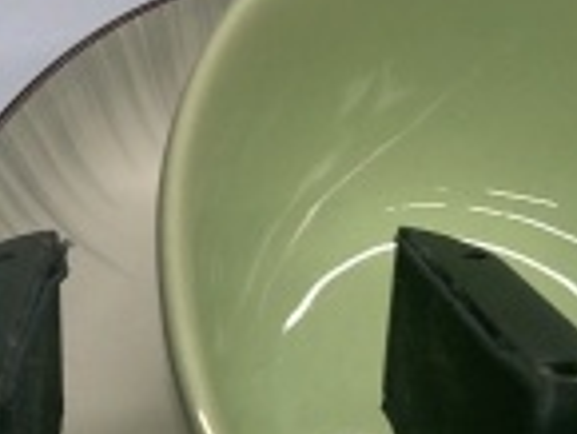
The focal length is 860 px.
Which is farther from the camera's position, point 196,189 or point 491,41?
point 491,41

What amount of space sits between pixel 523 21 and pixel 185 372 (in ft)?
0.294

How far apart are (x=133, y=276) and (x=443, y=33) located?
6.5 centimetres

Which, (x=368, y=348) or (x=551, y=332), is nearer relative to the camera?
(x=551, y=332)

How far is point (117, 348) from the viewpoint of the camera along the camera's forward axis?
0.146 metres

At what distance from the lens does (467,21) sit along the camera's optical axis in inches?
5.48

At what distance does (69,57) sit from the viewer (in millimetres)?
145

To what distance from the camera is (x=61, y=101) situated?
0.471ft

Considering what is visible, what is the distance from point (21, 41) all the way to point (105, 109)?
0.040 metres

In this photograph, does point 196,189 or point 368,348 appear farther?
point 368,348

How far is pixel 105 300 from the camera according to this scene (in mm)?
148

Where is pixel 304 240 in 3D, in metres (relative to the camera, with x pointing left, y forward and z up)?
(-0.002, 0.150, -0.004)

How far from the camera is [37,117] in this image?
0.140m

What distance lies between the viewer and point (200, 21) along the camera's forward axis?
161 mm

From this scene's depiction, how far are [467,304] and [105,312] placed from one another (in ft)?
0.259

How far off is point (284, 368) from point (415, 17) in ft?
0.197

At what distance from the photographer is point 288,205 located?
0.466ft

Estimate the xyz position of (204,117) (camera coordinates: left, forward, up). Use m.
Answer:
(0.010, 0.096, 0.011)

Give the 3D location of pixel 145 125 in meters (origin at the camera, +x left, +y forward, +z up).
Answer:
(0.027, 0.158, 0.017)

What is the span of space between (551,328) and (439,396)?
1.4 cm

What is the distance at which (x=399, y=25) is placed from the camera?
133 mm
